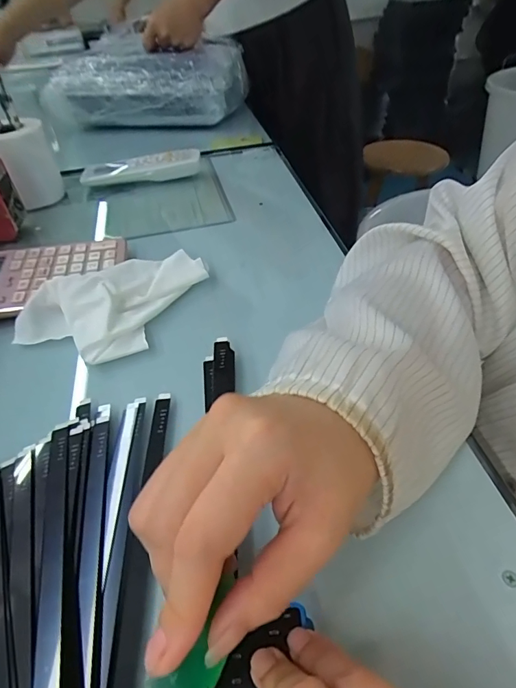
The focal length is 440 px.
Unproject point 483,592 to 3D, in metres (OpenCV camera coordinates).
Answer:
(0.164, 0.181, 0.322)

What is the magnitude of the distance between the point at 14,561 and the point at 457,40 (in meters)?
2.595

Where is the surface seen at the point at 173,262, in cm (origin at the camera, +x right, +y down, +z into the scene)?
(-7.9, -7.6, 41.5)

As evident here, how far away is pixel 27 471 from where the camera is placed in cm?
27.2

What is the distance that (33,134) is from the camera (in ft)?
1.814

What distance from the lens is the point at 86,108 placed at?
79.5 centimetres

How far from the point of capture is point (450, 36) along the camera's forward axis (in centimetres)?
202.6

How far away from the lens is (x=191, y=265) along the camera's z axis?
0.410 meters

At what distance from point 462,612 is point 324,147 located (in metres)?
0.883

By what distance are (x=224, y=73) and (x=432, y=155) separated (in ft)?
2.933

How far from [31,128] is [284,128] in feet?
1.559

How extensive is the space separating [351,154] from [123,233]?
630 millimetres

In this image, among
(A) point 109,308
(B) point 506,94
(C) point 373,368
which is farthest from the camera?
(B) point 506,94

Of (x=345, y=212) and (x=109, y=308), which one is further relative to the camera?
(x=345, y=212)

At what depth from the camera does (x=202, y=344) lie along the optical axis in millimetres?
960

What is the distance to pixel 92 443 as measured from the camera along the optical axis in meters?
0.286

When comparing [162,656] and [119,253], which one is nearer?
[162,656]

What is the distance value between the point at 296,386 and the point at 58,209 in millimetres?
508

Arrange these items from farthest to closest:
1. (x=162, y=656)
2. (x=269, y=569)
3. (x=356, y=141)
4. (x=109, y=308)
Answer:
(x=356, y=141)
(x=109, y=308)
(x=269, y=569)
(x=162, y=656)

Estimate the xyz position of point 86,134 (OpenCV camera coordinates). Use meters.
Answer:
(-0.323, -0.395, 0.835)

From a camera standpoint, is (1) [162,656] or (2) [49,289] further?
(2) [49,289]

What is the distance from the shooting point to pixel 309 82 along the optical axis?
2.740ft

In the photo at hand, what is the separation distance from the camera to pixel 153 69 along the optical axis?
73.7cm
